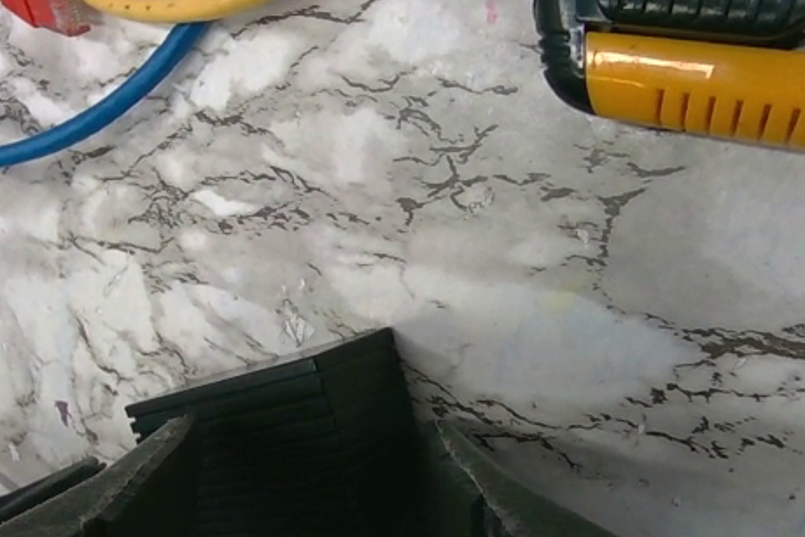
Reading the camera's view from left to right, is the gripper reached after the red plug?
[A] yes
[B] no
[A]
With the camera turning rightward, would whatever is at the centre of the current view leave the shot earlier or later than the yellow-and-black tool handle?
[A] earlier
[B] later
[A]
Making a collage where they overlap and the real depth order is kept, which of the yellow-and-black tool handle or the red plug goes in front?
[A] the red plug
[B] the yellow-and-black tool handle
[B]
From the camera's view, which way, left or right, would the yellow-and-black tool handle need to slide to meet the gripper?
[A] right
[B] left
[B]
